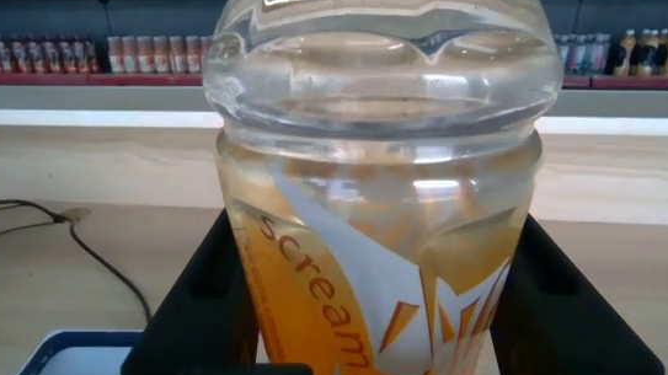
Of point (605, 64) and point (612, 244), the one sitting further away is point (605, 64).
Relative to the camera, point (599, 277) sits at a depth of 40 cm.
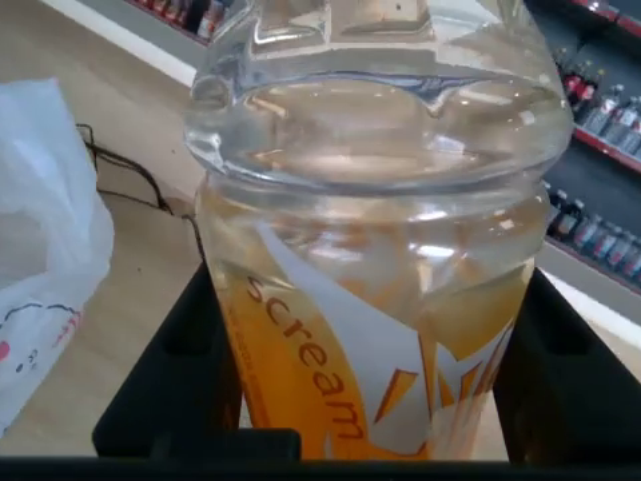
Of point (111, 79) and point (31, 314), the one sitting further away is point (111, 79).
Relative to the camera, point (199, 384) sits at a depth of 7 cm.
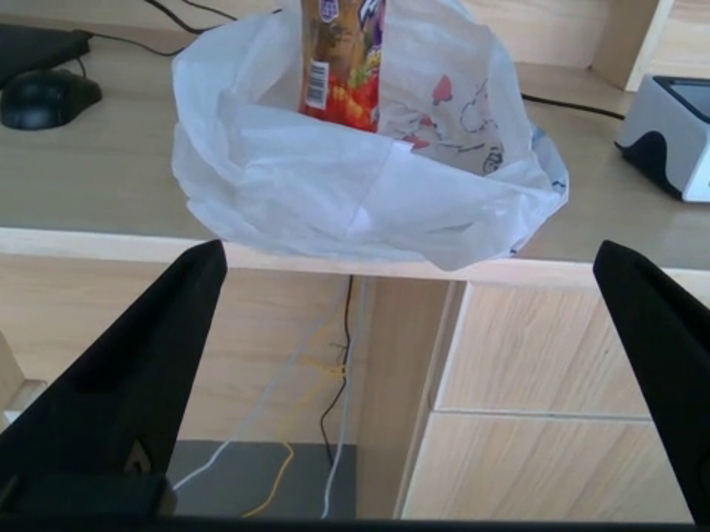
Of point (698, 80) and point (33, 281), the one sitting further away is point (33, 281).
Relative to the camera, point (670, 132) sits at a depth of 38 cm.
